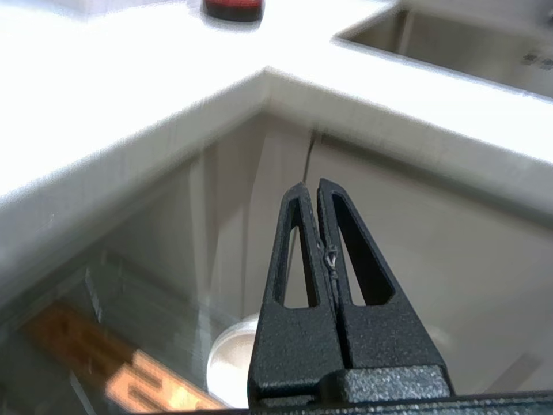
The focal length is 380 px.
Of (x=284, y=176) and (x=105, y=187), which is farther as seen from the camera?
(x=284, y=176)

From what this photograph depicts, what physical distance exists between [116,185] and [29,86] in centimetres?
8.2

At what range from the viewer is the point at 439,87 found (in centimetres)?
31.5

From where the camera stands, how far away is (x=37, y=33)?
0.988 ft

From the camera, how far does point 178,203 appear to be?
40.9 centimetres

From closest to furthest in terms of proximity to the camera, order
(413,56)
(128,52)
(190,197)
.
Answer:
(128,52), (190,197), (413,56)

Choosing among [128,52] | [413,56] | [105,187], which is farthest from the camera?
[413,56]

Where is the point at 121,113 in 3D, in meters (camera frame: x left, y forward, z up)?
(0.089, 0.219, 0.054)

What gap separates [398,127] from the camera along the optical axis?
0.949 ft

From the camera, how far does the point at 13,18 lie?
0.318 metres

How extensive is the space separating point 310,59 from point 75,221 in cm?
23.0

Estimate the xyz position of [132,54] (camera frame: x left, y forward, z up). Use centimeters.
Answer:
(10.8, 28.9, 11.5)

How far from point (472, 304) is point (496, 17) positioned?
55.1 cm

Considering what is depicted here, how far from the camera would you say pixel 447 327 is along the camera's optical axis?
0.417 meters

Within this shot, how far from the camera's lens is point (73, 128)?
202 mm

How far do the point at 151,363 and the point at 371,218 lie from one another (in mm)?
273

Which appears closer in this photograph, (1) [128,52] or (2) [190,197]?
(1) [128,52]

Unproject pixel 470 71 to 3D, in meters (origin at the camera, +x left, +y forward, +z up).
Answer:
(-0.383, 0.729, 0.268)

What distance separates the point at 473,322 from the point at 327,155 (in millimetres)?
239

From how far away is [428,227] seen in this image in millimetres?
360

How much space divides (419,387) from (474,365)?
1.449 feet

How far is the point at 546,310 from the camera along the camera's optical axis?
1.116 feet

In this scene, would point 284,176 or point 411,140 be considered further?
point 284,176
